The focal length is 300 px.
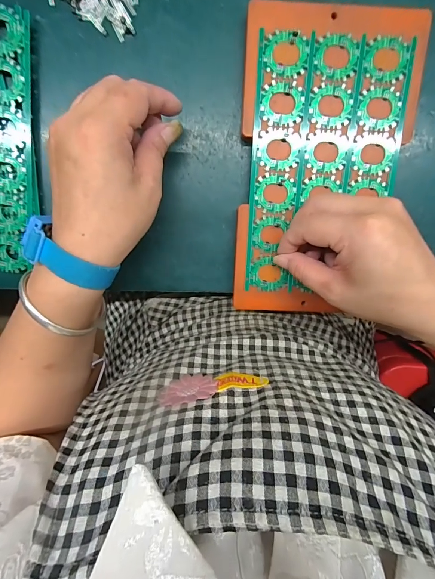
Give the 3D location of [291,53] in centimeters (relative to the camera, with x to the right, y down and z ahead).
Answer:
(5.7, -18.1, 22.8)

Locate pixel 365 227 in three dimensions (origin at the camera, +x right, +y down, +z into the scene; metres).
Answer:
(0.089, -0.037, 0.177)

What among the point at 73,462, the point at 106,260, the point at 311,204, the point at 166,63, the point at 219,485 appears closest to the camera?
the point at 219,485

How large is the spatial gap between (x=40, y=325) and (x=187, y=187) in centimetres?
16.2

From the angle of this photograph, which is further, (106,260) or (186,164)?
(186,164)

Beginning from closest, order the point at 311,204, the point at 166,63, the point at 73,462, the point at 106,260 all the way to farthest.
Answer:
the point at 73,462
the point at 106,260
the point at 311,204
the point at 166,63

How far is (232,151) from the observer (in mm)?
258

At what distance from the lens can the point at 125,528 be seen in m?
0.114

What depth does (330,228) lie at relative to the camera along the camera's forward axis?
192 mm

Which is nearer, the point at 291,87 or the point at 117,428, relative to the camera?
the point at 117,428

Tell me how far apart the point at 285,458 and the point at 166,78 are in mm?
284

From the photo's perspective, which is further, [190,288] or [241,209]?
[190,288]

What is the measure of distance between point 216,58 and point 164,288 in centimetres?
19.9

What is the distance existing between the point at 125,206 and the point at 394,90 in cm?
22.9

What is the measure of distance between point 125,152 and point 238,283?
0.139m

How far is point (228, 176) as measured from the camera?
0.861 feet

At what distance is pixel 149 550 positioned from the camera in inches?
4.28

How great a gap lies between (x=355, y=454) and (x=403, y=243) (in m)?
0.123

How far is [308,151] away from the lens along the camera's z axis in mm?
243

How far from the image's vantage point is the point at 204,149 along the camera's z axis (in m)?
0.257

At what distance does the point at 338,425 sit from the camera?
0.163 metres

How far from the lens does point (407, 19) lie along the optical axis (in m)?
0.224

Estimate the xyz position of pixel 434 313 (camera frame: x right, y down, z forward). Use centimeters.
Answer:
(13.7, 1.5, 18.6)
